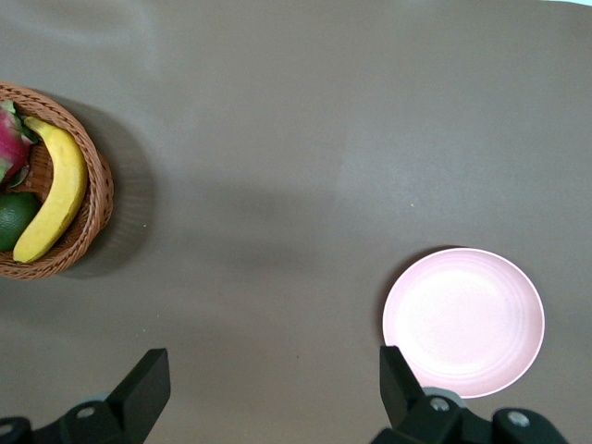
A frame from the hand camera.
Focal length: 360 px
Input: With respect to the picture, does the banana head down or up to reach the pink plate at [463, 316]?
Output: Down.
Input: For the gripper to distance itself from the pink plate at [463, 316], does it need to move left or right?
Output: Left.
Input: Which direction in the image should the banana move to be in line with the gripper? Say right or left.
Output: Right.
